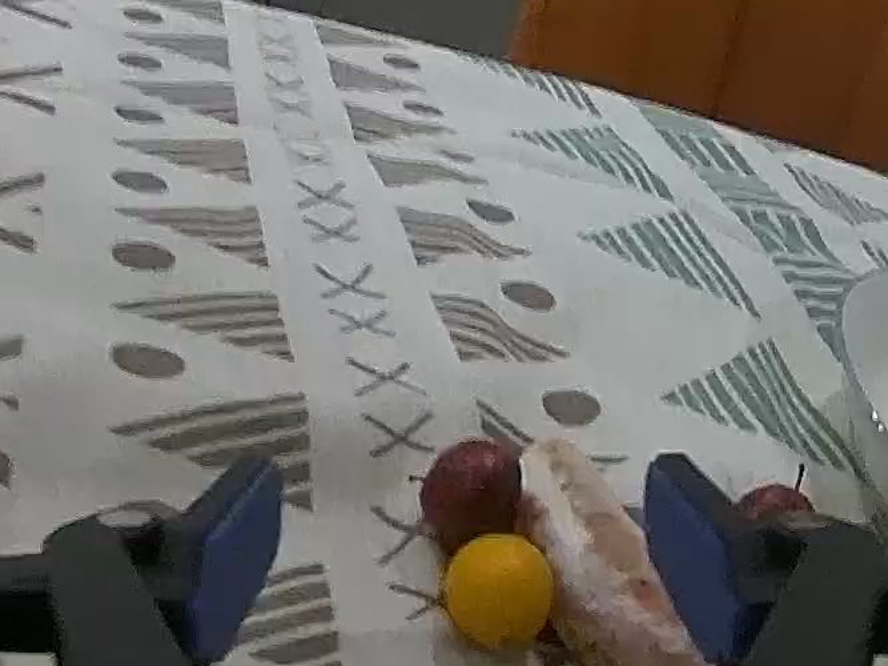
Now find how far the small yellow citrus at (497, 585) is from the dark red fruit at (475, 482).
That's roughly 2.6 centimetres.
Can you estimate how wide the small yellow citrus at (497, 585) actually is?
About 2.4 centimetres across.
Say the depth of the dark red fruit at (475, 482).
Approximately 21.9 centimetres.
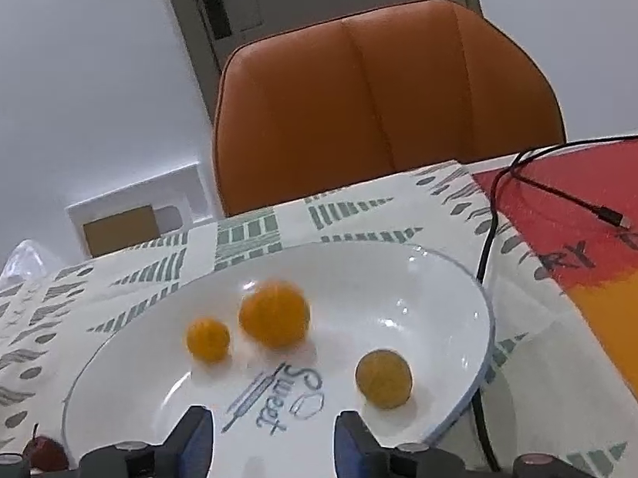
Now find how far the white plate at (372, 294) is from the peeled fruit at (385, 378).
That's roughly 7.9 centimetres.
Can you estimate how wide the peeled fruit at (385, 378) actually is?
About 2.7 centimetres across.
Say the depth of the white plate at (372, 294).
Approximately 31.2 centimetres.
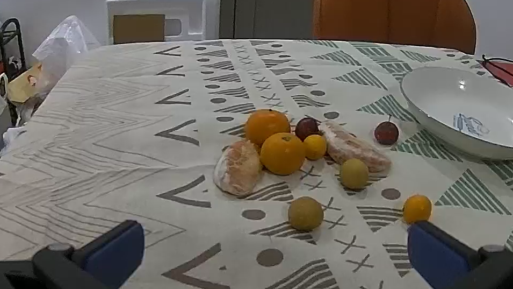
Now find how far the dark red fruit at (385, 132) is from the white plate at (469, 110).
That's roughly 16.9 centimetres.
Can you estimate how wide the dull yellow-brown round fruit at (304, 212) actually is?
About 2.6 centimetres across.
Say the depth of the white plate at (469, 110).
Approximately 49.3 centimetres.
